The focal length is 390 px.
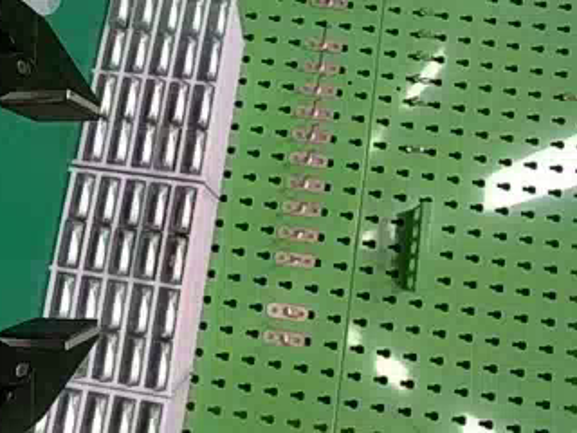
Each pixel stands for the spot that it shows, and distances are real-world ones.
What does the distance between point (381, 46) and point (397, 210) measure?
34.7 centimetres

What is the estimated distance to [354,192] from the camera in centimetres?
79.0

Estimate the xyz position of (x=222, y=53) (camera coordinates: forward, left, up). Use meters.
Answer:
(0.652, 0.111, 0.275)

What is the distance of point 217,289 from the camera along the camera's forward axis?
74.8 cm

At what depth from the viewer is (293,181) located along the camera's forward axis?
780 mm

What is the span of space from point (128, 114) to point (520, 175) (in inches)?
29.26

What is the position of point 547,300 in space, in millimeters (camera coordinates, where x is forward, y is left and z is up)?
(754, -490, -159)

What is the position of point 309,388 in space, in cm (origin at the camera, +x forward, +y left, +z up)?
(72.6, -3.8, -32.2)

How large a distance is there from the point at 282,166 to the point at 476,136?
1.322 ft

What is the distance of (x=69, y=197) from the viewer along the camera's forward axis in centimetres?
60.8

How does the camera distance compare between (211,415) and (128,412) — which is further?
(211,415)

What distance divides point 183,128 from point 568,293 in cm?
77.2

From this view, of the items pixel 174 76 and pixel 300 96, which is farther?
pixel 300 96

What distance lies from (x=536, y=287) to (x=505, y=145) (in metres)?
0.28

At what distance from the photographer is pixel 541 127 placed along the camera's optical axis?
80.2 cm

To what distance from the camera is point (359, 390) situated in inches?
28.59

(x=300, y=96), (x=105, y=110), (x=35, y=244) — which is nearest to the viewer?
(x=35, y=244)

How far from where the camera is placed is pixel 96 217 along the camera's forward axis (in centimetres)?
60.3

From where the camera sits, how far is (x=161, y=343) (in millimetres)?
583

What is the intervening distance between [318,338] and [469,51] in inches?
26.03

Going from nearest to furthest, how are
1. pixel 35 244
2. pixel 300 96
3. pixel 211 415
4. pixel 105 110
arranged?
pixel 35 244 < pixel 105 110 < pixel 211 415 < pixel 300 96

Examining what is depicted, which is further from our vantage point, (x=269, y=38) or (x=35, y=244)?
(x=269, y=38)

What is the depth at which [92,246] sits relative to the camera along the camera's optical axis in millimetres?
598
